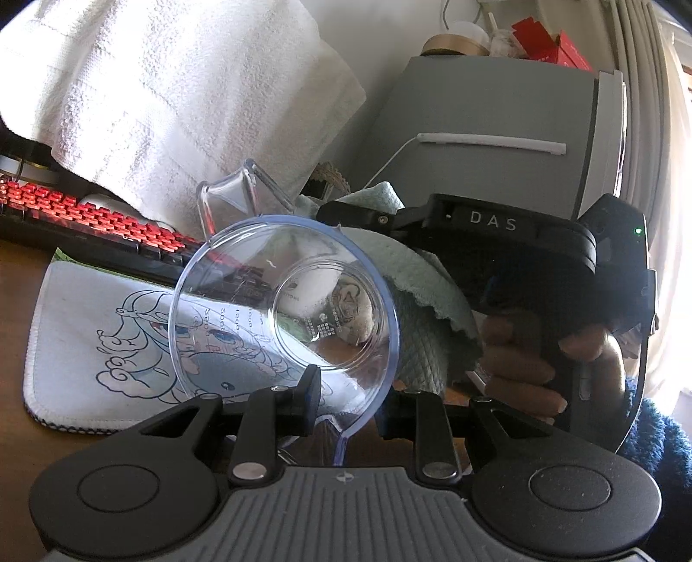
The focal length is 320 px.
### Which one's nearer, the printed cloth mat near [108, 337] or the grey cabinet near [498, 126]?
The printed cloth mat

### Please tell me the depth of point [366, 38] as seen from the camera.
0.615 m

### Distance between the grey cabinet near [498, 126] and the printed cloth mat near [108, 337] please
0.639 m

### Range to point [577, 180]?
0.392 m

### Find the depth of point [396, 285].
0.133 m

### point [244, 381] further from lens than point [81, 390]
Yes

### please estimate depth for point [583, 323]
0.126 m

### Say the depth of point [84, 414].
0.074 m

